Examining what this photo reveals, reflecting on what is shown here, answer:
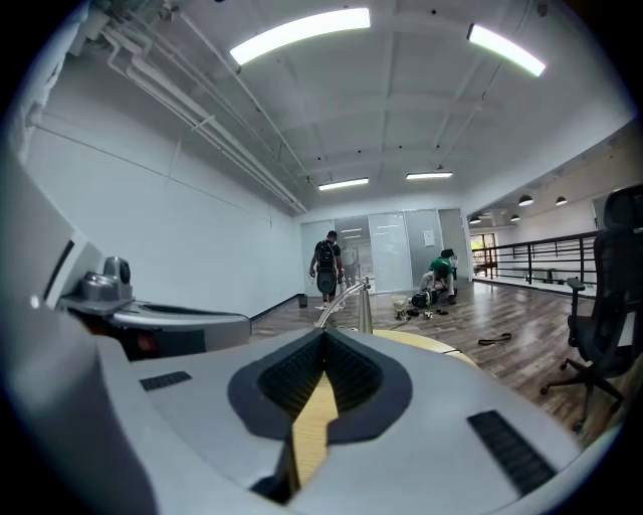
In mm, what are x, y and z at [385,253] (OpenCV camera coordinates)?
(1930, 21, 4459)

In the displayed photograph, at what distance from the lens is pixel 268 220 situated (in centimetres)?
370.1

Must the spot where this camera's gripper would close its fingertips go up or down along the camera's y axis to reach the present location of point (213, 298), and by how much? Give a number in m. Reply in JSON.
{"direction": "down", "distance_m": 0.648}

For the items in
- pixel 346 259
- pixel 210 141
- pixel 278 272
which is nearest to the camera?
pixel 210 141

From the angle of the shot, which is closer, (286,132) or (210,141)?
(210,141)

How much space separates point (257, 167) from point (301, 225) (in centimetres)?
285.5

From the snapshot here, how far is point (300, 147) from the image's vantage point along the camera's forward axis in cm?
331.4

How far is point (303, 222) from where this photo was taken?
5143 millimetres

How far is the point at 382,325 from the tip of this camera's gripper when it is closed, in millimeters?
2471

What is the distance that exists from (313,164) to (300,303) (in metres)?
3.83

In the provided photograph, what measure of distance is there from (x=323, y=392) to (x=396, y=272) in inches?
182.52

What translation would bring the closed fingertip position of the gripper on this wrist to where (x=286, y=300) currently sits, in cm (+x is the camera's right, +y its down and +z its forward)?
(-100.6, 127.8, 402.0)

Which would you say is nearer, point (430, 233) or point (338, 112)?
point (338, 112)

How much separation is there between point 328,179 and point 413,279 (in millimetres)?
4129

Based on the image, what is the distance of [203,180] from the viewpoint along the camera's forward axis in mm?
1919

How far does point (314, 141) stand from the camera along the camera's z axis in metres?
3.16

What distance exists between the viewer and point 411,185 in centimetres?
427.5

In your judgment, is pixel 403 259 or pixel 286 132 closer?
pixel 286 132

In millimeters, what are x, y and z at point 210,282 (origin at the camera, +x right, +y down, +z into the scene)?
(-1731, 446, 2008)

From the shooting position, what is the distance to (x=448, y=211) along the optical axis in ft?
12.98

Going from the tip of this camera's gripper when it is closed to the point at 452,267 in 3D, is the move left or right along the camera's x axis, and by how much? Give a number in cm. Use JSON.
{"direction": "right", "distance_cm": 315.2}

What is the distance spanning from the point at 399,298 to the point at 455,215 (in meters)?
3.63

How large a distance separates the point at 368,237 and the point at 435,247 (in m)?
2.15

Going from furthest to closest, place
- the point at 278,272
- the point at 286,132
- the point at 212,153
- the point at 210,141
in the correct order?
the point at 278,272 → the point at 286,132 → the point at 212,153 → the point at 210,141

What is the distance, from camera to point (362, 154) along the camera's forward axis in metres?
3.65

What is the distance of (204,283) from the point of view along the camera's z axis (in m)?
1.90

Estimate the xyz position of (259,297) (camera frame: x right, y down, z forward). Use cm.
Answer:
(-136.3, 95.3, 307.6)
